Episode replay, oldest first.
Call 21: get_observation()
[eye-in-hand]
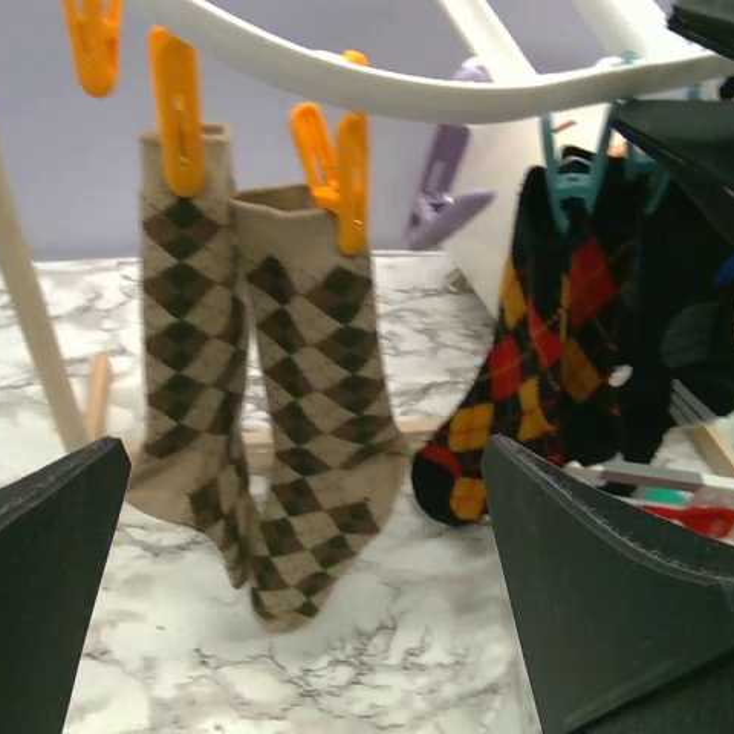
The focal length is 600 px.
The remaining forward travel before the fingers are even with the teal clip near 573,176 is 16.9 cm.
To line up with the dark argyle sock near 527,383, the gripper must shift right.
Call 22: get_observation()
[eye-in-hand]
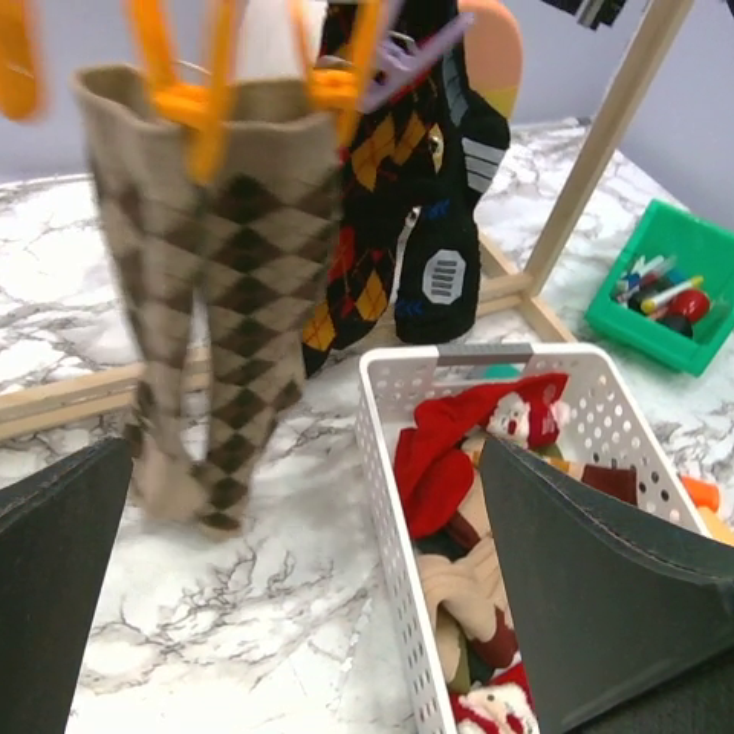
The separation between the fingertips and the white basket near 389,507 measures 26.8 cm.
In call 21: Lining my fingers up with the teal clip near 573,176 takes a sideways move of 12.0 cm to the right.
